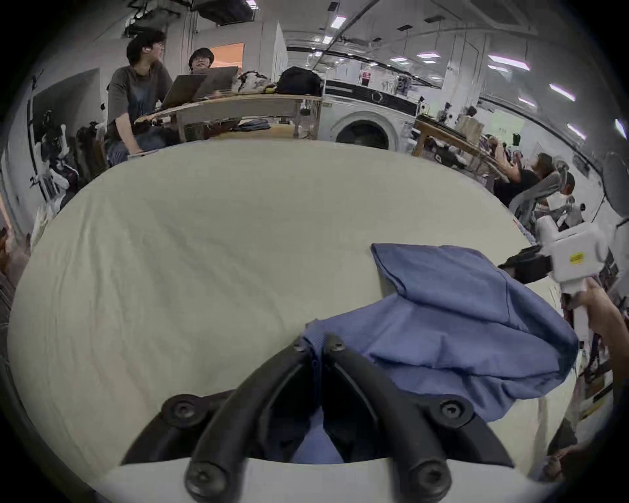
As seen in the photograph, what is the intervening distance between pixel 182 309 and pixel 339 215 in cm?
25.9

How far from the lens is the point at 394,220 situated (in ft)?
1.038

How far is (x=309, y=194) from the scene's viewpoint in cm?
33.8

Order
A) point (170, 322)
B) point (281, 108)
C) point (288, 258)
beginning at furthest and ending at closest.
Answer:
1. point (281, 108)
2. point (288, 258)
3. point (170, 322)

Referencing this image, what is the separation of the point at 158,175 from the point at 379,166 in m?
0.654

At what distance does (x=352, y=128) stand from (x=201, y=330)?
1155 mm

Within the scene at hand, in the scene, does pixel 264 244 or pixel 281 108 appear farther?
pixel 281 108

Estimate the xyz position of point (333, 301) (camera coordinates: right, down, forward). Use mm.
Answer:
(20, 52, 191)

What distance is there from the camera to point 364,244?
0.260 metres

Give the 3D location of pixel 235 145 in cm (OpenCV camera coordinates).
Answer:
(-28.5, -38.1, 55.8)

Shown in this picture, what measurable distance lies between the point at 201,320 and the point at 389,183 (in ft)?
1.585

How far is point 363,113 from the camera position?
0.832 meters

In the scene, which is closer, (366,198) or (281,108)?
(366,198)

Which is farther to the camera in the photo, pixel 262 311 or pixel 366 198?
pixel 366 198

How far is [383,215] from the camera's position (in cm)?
32.3

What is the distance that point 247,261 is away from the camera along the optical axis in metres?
0.213

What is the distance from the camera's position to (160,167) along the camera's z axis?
1.315 feet

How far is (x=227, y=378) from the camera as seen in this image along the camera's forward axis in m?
0.112

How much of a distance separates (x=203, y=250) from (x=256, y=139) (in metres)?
0.621

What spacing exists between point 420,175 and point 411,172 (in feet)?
0.132

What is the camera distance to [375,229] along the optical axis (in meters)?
0.290

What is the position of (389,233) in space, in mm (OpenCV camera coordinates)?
(122, -31, 288)

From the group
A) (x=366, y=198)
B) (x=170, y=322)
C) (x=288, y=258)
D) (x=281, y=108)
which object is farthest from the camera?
(x=281, y=108)
